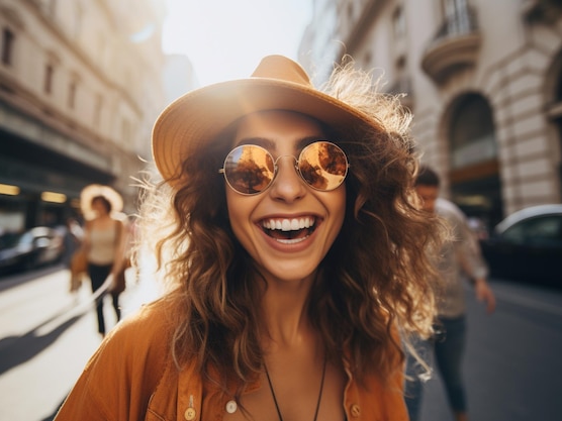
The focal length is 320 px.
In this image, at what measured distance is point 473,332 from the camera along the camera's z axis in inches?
186

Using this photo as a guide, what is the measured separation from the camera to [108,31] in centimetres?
2467

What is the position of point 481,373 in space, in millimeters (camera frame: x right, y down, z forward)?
(2166, 1758, 3486)

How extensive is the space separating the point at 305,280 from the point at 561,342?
478cm

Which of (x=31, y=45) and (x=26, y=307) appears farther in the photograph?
(x=31, y=45)

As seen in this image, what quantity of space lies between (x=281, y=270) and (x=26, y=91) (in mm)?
20272

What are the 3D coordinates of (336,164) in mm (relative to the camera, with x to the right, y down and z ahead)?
(233, -197, 1359)

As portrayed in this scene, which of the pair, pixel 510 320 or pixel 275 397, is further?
pixel 510 320

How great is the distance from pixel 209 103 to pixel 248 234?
0.56 meters

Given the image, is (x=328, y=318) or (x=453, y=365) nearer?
(x=328, y=318)

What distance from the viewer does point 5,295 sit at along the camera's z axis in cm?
762

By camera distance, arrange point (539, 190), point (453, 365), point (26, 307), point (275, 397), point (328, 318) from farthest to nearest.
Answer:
1. point (539, 190)
2. point (26, 307)
3. point (453, 365)
4. point (328, 318)
5. point (275, 397)

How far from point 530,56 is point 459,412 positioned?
11655 mm

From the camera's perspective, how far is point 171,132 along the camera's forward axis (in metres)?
1.40

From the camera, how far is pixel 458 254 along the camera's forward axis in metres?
3.05

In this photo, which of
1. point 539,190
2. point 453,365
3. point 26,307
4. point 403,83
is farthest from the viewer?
point 403,83

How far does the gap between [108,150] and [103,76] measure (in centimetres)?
553

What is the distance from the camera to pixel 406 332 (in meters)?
1.78

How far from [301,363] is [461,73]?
1453 cm

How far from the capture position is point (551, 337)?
14.6 feet

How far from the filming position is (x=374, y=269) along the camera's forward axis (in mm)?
1618

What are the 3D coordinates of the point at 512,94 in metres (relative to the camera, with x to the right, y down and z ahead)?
(7.55, -3.79, 10.52)

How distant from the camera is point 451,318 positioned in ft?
8.42
